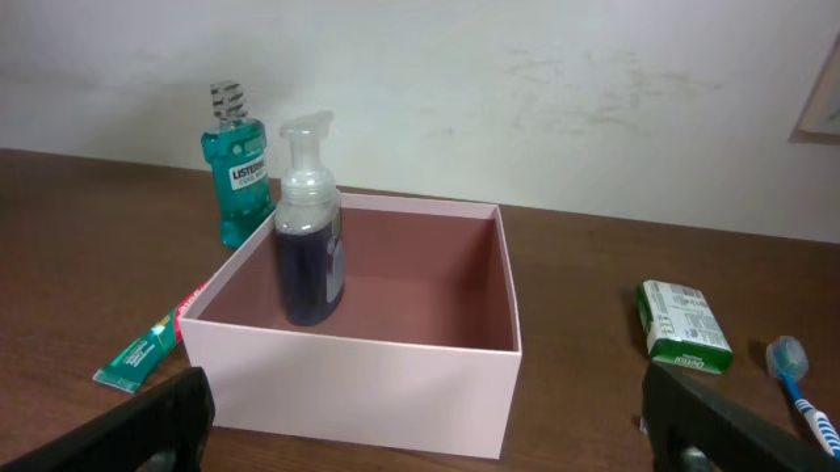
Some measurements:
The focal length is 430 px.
The axial distance from the jaws to the blue-and-white toothbrush is 0.197 metres.
Compared with the jaws, the blue-and-white toothbrush is off to the right.
